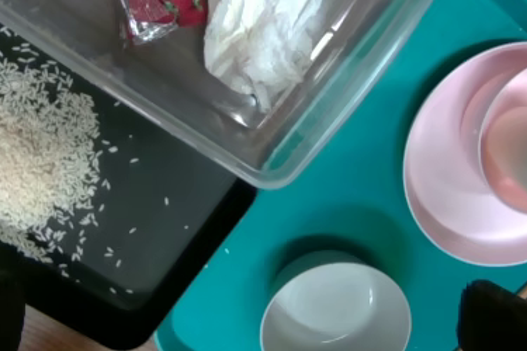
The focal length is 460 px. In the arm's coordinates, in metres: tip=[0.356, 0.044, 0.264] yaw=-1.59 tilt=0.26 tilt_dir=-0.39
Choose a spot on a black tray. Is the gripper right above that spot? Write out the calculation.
Black tray: pixel (118, 323)
Going straight down, the gripper lands at: (208, 106)
Error right in the picture: about -0.076 m
Error up in the picture: about -0.184 m
Picture right, in the arm's axes = (cos(yaw), sin(yaw)) = (cos(-1.59), sin(-1.59)) = (-0.019, -1.000)
Picture up, in the arm's axes = (-sin(yaw), cos(yaw)) = (1.000, -0.019)
Move = error right * picture right + error up * picture up = -0.076 * (-0.019, -1.000) + (-0.184) * (1.000, -0.019) = (-0.183, 0.079) m
New position = tip + move = (0.356, 0.044) + (-0.183, 0.079) = (0.173, 0.123) m
Distance to move = sqrt((-0.183)^2 + 0.079^2) = 0.199 m
Lined up (within 0.02 m)? 0.199 >= 0.02, so no
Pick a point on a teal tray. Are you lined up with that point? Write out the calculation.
Teal tray: pixel (340, 205)
Going straight down, the gripper lands at: (208, 106)
Error right in the picture: about 0.111 m
Error up in the picture: about -0.084 m
Picture right, in the arm's axes = (cos(yaw), sin(yaw)) = (cos(-1.59), sin(-1.59)) = (-0.019, -1.000)
Picture up, in the arm's axes = (-sin(yaw), cos(yaw)) = (1.000, -0.019)
Move = error right * picture right + error up * picture up = 0.111 * (-0.019, -1.000) + (-0.084) * (1.000, -0.019) = (-0.086, -0.109) m
New position = tip + move = (0.356, 0.044) + (-0.086, -0.109) = (0.270, -0.065) m
Distance to move = sqrt((-0.086)^2 + (-0.109)^2) = 0.139 m
Lined up (within 0.02 m)? 0.139 >= 0.02, so no
